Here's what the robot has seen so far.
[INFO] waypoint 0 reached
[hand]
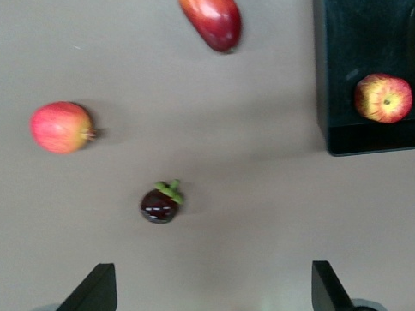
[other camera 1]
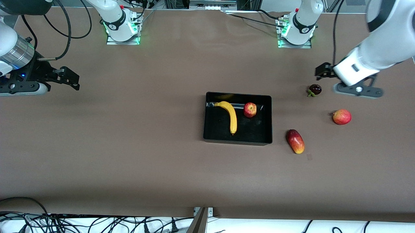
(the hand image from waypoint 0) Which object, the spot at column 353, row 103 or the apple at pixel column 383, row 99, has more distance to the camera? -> The spot at column 353, row 103.
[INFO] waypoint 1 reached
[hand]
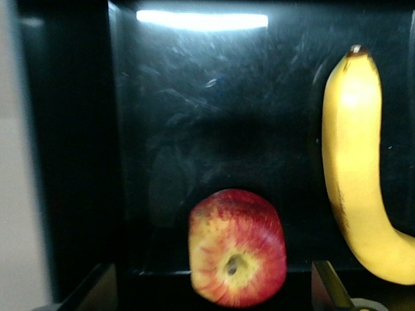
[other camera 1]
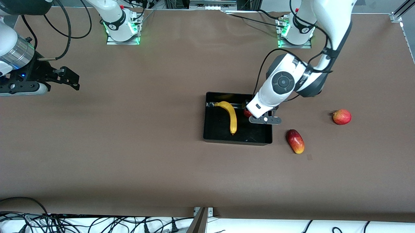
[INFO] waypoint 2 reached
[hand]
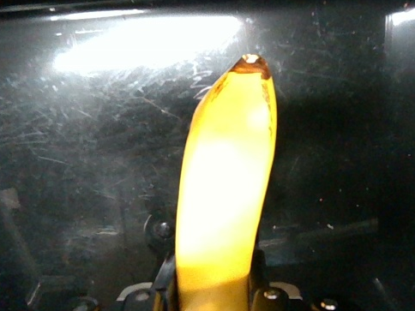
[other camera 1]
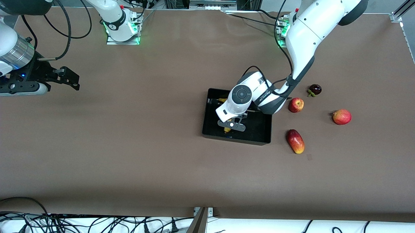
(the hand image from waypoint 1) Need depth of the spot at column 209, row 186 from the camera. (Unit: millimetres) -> Roughly 259mm.
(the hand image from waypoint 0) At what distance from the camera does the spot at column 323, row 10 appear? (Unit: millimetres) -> Roughly 364mm.
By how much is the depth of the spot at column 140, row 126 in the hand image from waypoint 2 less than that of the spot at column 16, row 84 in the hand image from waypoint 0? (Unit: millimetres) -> 372mm.
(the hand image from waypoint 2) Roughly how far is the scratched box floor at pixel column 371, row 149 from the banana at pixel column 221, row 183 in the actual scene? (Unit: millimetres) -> Roughly 81mm.
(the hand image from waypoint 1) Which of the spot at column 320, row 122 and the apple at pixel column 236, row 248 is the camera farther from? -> The spot at column 320, row 122.
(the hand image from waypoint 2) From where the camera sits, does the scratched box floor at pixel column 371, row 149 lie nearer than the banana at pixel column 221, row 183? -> No.
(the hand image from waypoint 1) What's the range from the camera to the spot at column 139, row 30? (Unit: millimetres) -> Roughly 231mm.
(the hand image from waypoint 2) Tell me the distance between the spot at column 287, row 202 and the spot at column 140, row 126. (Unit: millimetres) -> Roughly 81mm.
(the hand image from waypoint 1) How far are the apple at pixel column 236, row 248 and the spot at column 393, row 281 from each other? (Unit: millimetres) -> Roughly 132mm.
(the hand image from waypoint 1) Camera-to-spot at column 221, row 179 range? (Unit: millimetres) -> Roughly 257mm.
